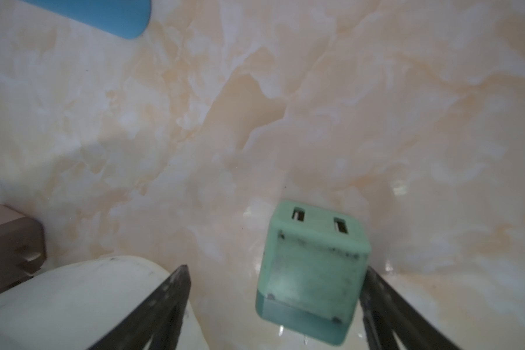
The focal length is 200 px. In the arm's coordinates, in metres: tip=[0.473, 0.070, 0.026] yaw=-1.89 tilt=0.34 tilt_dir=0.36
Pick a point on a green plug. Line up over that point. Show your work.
Green plug: pixel (312, 269)
Going straight down, the gripper lands at: (276, 283)
Error right in the image ≈ 0.017 m
Error up in the image ≈ 0.019 m
Image right, in the arm's axes = (cos(yaw), sin(yaw)) = (cos(-1.89), sin(-1.89)) = (-0.314, -0.949)
Image up, in the arm's axes = (-sin(yaw), cos(yaw)) = (0.949, -0.314)
Move = error right × image right + error up × image up = 0.017 × (-0.314, -0.949) + 0.019 × (0.949, -0.314) = (0.013, -0.022) m
Target = tip + move = (0.473, 0.070) + (0.013, -0.022) = (0.486, 0.048) m
Distance to move = √(0.013² + (-0.022)²) = 0.026 m
Already lined up (within 0.02 m)? 0.026 ≥ 0.02, so no
